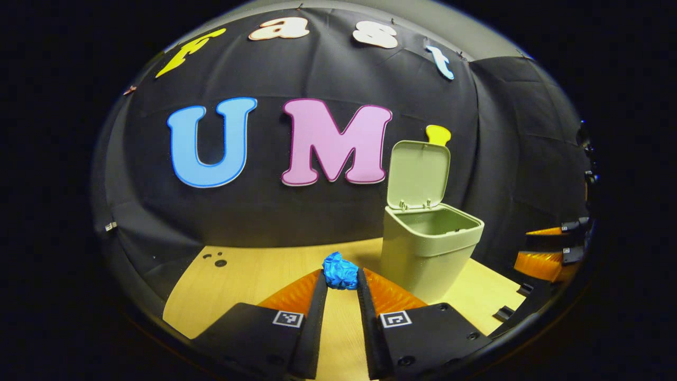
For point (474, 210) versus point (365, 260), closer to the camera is point (365, 260).
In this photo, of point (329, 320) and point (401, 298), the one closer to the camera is point (401, 298).
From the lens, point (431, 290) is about 11.7 inches away.
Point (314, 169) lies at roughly 19.8 inches from the camera.
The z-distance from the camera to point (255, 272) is 19.0 inches.
